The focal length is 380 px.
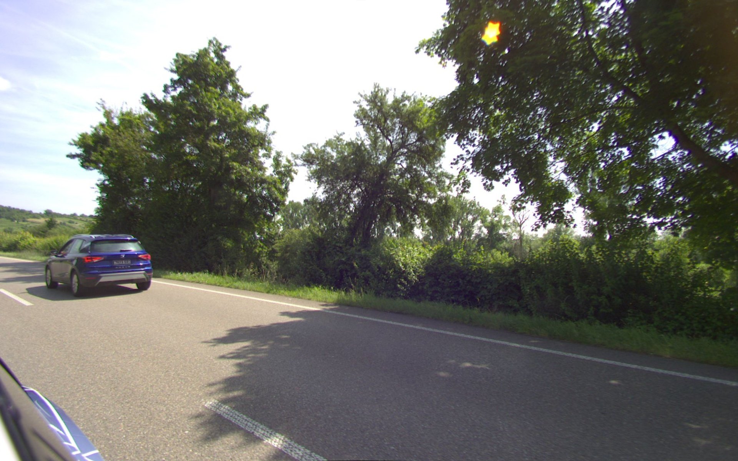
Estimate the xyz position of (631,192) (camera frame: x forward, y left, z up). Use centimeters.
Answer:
(1114, -779, 103)

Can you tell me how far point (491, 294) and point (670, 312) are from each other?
3.30 meters

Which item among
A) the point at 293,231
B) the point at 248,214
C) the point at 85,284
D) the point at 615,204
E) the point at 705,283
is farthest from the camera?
the point at 293,231

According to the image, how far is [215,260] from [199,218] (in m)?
4.46

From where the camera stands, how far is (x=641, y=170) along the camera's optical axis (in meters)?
9.57

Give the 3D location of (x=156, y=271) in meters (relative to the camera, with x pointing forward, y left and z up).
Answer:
(8.83, 4.76, -0.93)

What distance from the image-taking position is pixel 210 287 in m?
11.6

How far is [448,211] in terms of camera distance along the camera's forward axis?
15546mm

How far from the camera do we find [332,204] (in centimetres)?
1343

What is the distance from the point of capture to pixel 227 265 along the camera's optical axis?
16209 mm

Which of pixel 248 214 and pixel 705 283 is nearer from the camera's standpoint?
pixel 705 283

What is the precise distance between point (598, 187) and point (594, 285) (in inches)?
213

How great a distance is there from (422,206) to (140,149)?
1383 cm

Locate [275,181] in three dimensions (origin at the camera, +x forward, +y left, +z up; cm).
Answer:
(1676, 384, 204)

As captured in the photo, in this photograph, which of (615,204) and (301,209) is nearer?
(615,204)

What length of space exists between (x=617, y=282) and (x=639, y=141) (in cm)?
438

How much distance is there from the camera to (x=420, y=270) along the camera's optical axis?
34.0 ft

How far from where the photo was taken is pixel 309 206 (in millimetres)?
13963

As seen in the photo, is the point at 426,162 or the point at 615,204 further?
the point at 426,162

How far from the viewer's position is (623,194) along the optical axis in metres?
10.2

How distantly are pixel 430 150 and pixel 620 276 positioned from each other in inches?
299

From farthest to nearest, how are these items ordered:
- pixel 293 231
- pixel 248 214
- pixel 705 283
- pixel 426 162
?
pixel 293 231 → pixel 248 214 → pixel 426 162 → pixel 705 283

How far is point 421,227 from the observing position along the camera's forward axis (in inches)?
639
